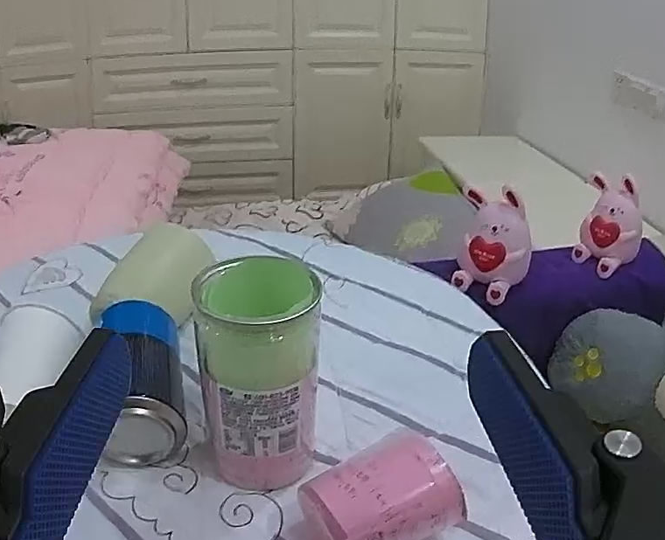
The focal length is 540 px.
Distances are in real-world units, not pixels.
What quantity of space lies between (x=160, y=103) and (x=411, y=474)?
1.914 meters

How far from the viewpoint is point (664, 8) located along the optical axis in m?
1.012

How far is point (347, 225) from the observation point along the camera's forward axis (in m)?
1.493

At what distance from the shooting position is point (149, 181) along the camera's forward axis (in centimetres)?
129.2

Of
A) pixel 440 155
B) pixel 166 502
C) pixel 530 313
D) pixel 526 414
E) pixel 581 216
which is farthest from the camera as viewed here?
pixel 440 155

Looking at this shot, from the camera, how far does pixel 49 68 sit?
5.685ft

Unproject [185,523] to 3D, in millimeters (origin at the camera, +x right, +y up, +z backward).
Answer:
(-82, -151, -283)

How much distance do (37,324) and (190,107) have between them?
68.57 inches

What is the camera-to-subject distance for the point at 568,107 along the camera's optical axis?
4.991 ft

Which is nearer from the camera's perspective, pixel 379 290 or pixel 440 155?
pixel 379 290

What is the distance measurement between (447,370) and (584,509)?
347mm

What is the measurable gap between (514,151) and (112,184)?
1.251 meters

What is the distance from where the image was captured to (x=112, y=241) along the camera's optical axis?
0.569 metres

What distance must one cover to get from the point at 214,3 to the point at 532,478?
1.989m

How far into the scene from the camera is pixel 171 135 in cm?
195.6

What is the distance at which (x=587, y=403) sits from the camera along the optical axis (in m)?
0.746

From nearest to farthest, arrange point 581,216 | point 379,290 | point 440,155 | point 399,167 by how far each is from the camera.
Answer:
point 379,290
point 581,216
point 440,155
point 399,167

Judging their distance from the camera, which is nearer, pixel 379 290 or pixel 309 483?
pixel 309 483

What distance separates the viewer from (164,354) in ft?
1.124

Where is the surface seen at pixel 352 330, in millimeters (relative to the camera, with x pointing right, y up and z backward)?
(17, -52, -457)

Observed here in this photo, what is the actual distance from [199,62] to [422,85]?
87.4 cm

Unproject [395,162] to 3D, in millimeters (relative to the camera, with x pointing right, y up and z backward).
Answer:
(263, 438, -2176)

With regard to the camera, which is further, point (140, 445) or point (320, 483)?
point (140, 445)
